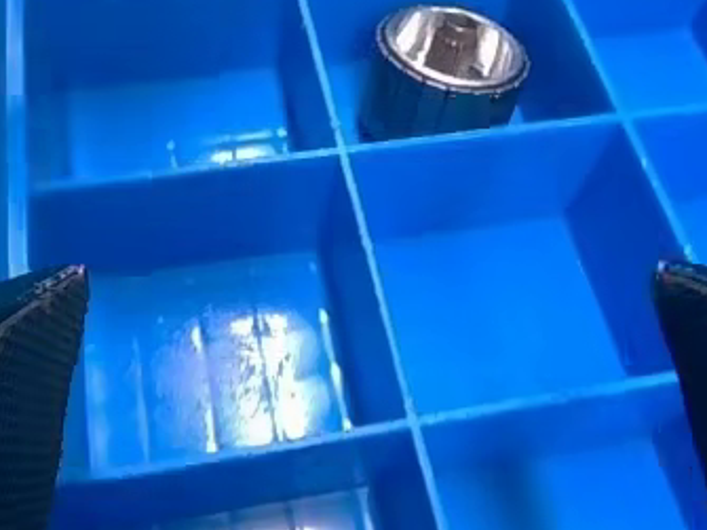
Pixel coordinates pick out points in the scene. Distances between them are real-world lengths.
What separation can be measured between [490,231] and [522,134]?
0.03 m

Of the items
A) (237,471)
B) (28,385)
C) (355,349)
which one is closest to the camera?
(28,385)

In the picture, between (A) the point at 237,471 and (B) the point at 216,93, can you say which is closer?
(A) the point at 237,471

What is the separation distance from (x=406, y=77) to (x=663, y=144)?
0.171 ft

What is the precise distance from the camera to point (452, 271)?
0.572 feet

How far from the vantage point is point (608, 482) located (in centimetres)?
15.2

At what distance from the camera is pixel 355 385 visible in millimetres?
154

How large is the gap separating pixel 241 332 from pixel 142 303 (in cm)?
2.0

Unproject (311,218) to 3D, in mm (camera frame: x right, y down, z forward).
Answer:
(-8, -9, 160)

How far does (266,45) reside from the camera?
0.18m

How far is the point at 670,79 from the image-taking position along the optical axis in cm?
20.6

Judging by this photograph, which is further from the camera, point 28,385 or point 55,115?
point 55,115

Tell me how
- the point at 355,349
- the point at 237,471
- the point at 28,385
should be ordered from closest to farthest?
1. the point at 28,385
2. the point at 237,471
3. the point at 355,349

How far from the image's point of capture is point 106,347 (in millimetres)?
156

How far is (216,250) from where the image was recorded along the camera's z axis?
0.534ft

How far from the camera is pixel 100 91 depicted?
0.597 ft

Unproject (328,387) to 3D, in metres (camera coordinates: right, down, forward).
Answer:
(-0.005, 0.023, 0.158)

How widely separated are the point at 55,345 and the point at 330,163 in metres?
0.07

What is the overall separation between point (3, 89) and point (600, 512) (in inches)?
4.80

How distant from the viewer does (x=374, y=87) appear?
7.04 inches

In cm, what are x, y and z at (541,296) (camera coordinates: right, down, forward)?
(3.8, 0.6, 17.4)

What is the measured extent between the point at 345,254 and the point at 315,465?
0.04 m
